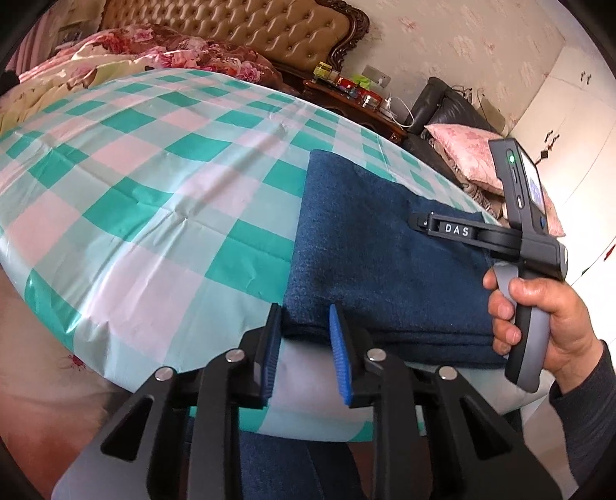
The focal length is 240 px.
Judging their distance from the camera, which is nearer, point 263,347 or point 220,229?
point 263,347

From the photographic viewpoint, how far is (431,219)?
189 millimetres

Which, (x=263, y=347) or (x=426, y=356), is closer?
(x=263, y=347)

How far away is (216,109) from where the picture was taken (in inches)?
11.65

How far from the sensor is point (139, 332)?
9.6 cm

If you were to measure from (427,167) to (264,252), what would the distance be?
56.5 centimetres

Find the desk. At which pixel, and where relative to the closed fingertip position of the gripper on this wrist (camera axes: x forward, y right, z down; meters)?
(154, 200), offset (0.022, -0.117, -0.075)

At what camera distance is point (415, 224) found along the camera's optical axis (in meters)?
0.227

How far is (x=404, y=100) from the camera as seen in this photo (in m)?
1.216

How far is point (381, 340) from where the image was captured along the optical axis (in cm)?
13.4

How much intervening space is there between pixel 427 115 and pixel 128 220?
1.423 m

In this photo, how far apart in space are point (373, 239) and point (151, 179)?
0.634ft

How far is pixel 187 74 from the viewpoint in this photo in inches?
15.14

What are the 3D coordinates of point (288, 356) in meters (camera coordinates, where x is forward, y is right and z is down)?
(0.123, -0.010, 0.057)

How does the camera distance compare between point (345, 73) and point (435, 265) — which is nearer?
point (435, 265)

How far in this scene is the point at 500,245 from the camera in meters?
0.134

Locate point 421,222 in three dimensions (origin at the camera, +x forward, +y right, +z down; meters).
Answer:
(0.218, 0.114, -0.031)

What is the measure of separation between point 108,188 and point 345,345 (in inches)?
7.99
